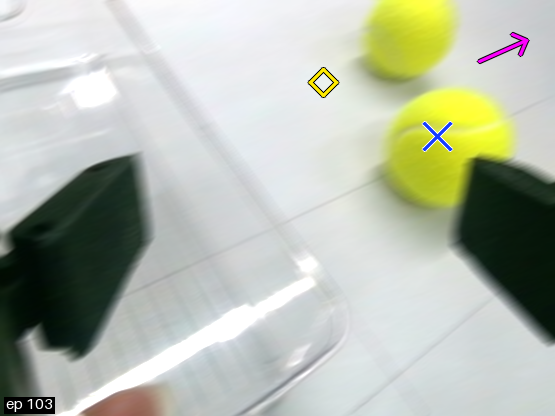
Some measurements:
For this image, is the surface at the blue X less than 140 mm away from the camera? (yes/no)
No.

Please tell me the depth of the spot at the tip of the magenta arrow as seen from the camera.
394 mm.

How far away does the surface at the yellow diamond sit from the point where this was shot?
289 mm.

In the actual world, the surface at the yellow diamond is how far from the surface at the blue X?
126 mm.

